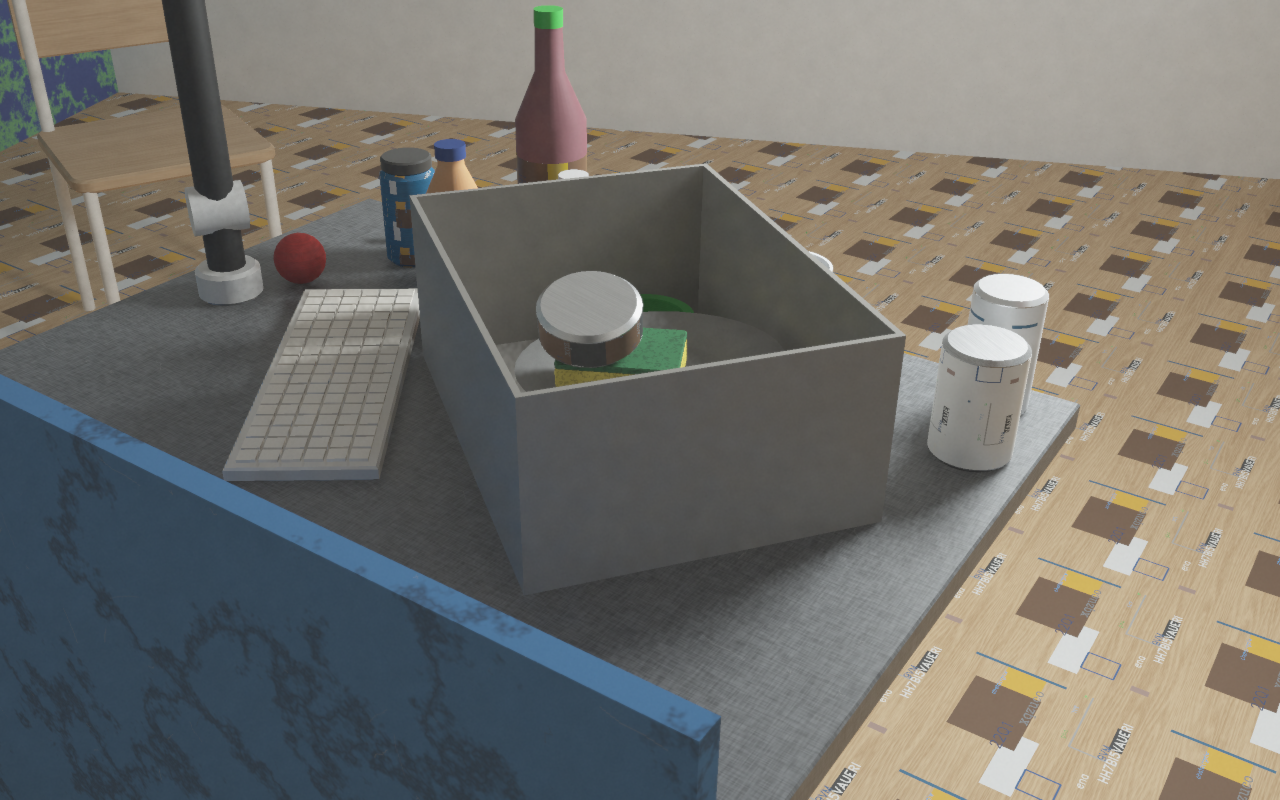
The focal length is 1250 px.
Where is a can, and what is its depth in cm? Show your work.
Pixel: (589, 319)
Endpoints: (537, 319), (642, 319)
Size in pixels = 642 - 537 = 105 px
Actual size: about 8.2 cm
Distance from the camera = focal length * actual size / size in pixels = 1250 * 8.2 / 105 = 97.6 cm
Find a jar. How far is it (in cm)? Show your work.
Pixel: (396, 191)
Endpoints: (407, 148), (407, 267)
Size in pixels = 267 - 148 = 119 px
Actual size: about 13.4 cm
Distance from the camera = focal length * actual size / size in pixels = 1250 * 13.4 / 119 = 140.8 cm
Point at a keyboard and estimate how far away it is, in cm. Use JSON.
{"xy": [330, 389], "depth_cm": 116.1}
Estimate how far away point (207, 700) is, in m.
0.862
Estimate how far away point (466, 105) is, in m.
4.495
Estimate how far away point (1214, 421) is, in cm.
271.8
